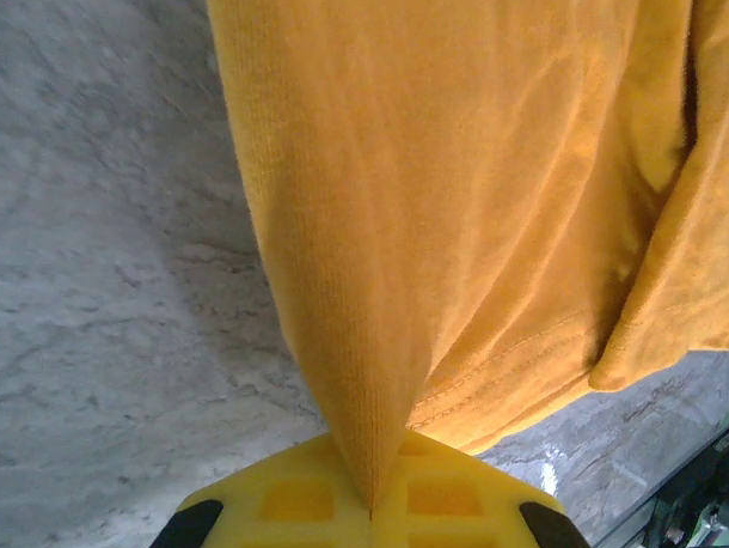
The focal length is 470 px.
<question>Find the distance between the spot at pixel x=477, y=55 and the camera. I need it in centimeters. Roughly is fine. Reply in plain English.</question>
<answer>Looking through the camera, the spot at pixel x=477, y=55 is about 9 cm away.</answer>
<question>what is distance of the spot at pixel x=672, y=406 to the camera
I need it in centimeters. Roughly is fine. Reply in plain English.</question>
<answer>Looking through the camera, the spot at pixel x=672, y=406 is about 26 cm away.</answer>
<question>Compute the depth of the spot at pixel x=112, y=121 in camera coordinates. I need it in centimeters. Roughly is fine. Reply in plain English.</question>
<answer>Looking through the camera, the spot at pixel x=112, y=121 is about 7 cm away.</answer>
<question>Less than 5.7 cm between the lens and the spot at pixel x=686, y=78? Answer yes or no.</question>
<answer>no</answer>
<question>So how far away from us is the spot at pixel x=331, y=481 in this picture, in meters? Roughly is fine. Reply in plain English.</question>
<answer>From the viewpoint of this photo, the spot at pixel x=331, y=481 is 0.07 m away.</answer>
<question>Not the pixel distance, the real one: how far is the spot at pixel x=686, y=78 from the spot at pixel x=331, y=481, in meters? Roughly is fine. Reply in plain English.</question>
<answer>As the crow flies, the spot at pixel x=686, y=78 to the spot at pixel x=331, y=481 is 0.15 m.</answer>
